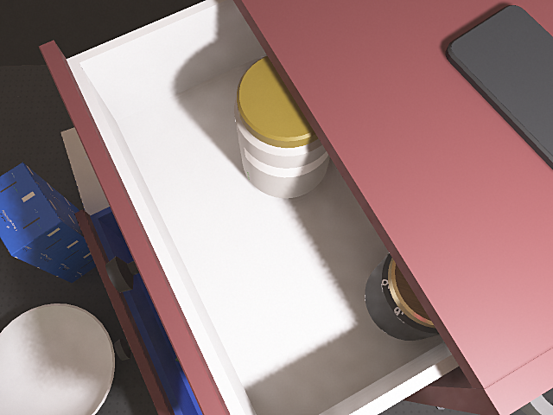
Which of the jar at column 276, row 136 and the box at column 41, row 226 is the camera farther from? box
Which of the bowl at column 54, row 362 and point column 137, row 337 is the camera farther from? bowl at column 54, row 362
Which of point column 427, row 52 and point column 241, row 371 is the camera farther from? point column 241, row 371
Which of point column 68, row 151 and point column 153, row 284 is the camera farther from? point column 68, row 151
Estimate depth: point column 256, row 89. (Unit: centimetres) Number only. 35.8
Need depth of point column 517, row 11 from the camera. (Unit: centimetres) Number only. 34.6
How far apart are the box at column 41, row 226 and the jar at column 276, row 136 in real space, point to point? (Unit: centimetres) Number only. 36.0
